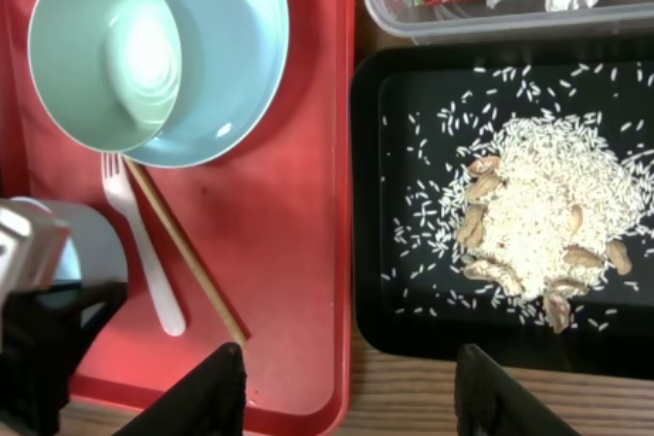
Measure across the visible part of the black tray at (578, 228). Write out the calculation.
Physical span ≈ 19.4 cm
Opposite edges: (578, 40), (578, 371)
Span in the image = 371 − 40 = 331 px
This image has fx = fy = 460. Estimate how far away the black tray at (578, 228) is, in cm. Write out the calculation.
Depth = focal length × physical span ÷ span in the image = 460 × 19.4 ÷ 331 = 27.0 cm
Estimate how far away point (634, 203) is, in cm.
27.3
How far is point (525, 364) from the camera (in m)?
0.281
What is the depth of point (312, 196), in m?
0.325
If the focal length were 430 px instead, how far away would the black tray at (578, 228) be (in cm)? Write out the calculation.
Depth = focal length × physical span ÷ span in the image = 430 × 19.4 ÷ 331 = 25.2 cm
